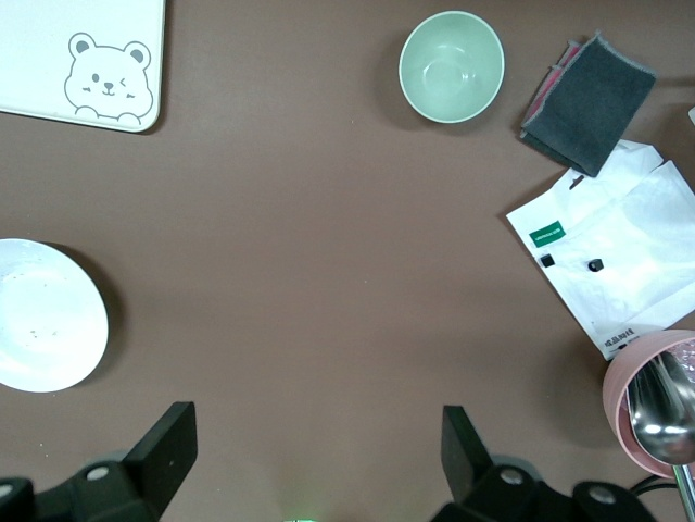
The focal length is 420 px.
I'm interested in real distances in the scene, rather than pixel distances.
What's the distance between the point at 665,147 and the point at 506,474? 604 mm
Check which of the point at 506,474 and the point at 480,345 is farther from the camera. the point at 480,345
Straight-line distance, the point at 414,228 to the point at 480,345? 196 mm
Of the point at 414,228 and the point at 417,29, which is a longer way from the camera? the point at 414,228
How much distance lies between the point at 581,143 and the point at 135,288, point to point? 633 mm
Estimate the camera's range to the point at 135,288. 602 mm
